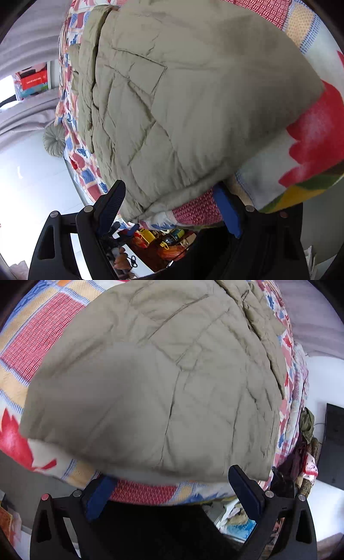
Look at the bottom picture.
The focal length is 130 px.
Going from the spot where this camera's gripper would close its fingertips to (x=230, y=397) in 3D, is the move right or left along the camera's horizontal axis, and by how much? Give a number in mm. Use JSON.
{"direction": "right", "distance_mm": 69}

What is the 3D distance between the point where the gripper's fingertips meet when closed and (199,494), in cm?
9.0

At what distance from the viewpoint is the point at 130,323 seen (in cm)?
8.0

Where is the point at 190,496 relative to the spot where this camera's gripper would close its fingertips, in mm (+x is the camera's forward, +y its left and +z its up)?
(37, -24, -62)

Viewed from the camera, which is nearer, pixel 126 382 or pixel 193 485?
pixel 126 382

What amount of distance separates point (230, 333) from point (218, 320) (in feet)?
0.089

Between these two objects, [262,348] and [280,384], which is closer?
[262,348]

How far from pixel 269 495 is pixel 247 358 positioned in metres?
0.199

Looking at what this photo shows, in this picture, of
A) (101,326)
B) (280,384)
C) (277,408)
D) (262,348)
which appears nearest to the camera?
(101,326)

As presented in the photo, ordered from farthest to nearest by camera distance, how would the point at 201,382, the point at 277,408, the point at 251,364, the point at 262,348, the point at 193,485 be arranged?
1. the point at 277,408
2. the point at 262,348
3. the point at 251,364
4. the point at 193,485
5. the point at 201,382

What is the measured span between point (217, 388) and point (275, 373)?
12.92 inches

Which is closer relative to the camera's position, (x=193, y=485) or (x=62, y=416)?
(x=62, y=416)

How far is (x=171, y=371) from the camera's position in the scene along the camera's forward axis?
104mm

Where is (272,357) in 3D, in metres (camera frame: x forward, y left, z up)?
(0.255, -0.278, 0.195)

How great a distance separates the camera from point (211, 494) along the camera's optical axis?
19.8 cm

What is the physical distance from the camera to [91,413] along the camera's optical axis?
0.276ft

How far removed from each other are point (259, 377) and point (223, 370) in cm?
13.2

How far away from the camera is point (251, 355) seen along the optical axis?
0.176 m

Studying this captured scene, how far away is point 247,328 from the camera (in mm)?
168

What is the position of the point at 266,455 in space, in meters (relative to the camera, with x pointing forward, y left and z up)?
(0.324, -0.284, -0.085)

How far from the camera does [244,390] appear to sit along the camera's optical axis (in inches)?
6.65

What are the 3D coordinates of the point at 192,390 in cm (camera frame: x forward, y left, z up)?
(11.8, -1.8, 3.4)

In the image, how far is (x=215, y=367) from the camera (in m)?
0.132

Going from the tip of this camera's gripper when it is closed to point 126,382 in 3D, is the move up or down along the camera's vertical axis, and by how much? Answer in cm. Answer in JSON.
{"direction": "up", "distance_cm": 6.8}

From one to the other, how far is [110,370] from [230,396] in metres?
0.132

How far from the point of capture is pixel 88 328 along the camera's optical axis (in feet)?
0.201

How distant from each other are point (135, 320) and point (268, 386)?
0.334 metres
